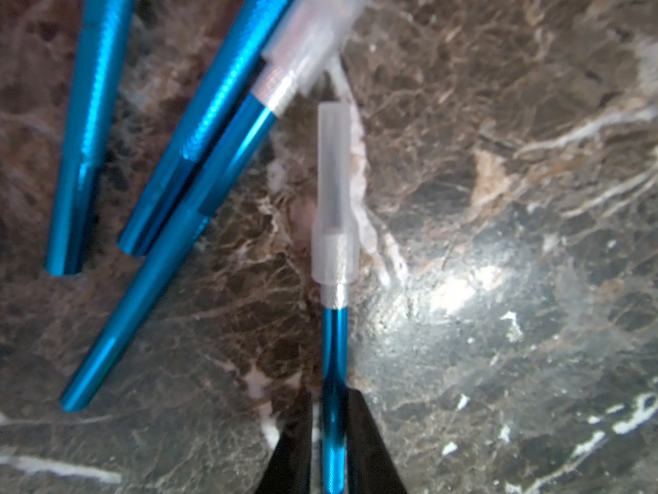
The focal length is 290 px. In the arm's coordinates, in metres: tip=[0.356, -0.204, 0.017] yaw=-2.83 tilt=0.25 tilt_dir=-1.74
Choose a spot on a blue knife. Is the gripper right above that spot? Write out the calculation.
Blue knife: pixel (334, 349)
Spot straight below the gripper: (328, 406)
Gap right in the picture ≈ 0.001 m
Gap up in the picture ≈ 0.023 m
Picture right, in the arm's axes = (cos(yaw), sin(yaw)) = (cos(-2.83), sin(-2.83)) = (-0.952, -0.307)
Picture up, in the arm's axes = (-sin(yaw), cos(yaw)) = (0.307, -0.952)
Move = gap right * picture right + gap up * picture up = 0.001 * (-0.952, -0.307) + 0.023 * (0.307, -0.952) = (0.006, -0.022) m
New position = tip + move = (0.356, -0.204) + (0.006, -0.022) = (0.362, -0.226) m
Distance to move = sqrt(0.006^2 + (-0.022)^2) = 0.023 m
Lined up (within 0.02 m)? 0.023 >= 0.02, so no
